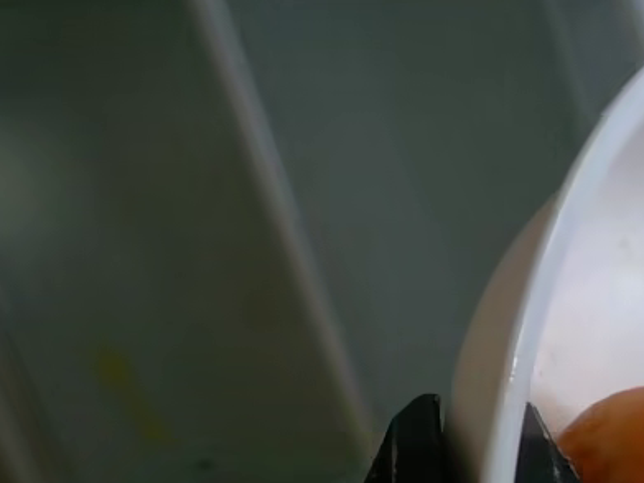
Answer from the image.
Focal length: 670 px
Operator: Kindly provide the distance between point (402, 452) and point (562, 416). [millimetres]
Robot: Close to 57 millimetres.
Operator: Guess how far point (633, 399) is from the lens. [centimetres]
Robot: 11.2 centimetres, roughly.
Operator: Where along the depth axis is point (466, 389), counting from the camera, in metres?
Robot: Point (466, 389) sits about 0.078 metres away.
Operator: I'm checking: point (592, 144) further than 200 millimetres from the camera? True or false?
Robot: False.
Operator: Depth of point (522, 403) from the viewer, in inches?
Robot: Point (522, 403) sits about 2.6 inches away.
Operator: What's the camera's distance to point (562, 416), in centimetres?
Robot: That's 12.1 centimetres.
